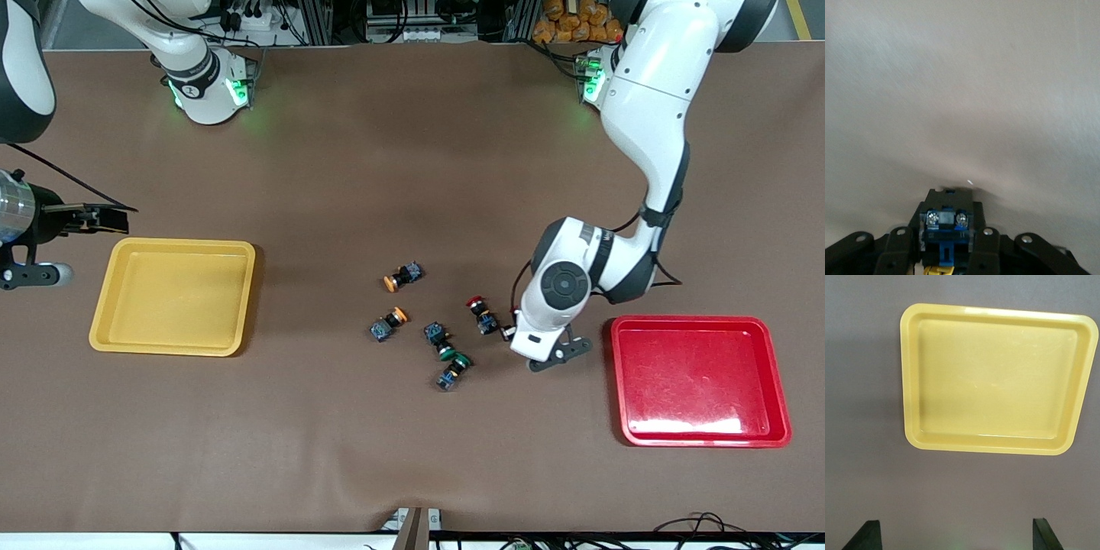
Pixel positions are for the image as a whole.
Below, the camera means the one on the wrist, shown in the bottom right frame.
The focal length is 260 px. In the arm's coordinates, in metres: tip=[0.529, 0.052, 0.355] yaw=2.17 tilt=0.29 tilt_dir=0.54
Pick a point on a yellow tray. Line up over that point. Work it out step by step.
Yellow tray: pixel (913, 376)
Spot straight below the gripper: (968, 385)
Error right in the image ≈ -0.101 m
Error up in the image ≈ 0.023 m
Image right, in the arm's axes = (cos(yaw), sin(yaw)) = (cos(2.17), sin(2.17)) = (-0.564, 0.826)
Image up, in the arm's axes = (-sin(yaw), cos(yaw)) = (-0.826, -0.564)
Move = error right · image right + error up · image up = -0.101 · (-0.564, 0.826) + 0.023 · (-0.826, -0.564) = (0.038, -0.096) m
New position = tip + move = (0.529, 0.052) + (0.038, -0.096) = (0.567, -0.044) m
Length of the move = √(0.038² + (-0.096)²) = 0.103 m
Lined up before the move (within 0.02 m)? 0.103 ≥ 0.02, so no
